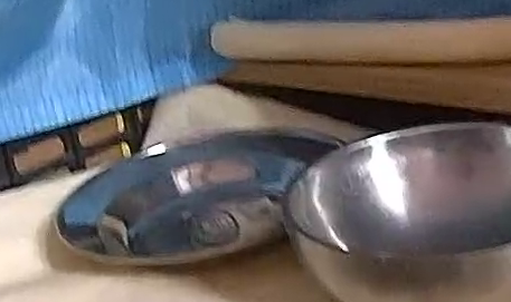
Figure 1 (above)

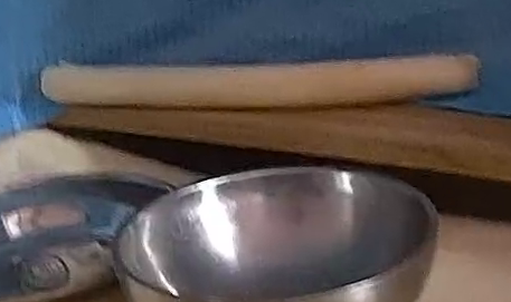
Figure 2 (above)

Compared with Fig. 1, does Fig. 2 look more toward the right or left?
Right.
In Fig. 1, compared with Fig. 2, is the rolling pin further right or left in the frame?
Right.
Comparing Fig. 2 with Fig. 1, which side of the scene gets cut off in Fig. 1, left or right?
Right.
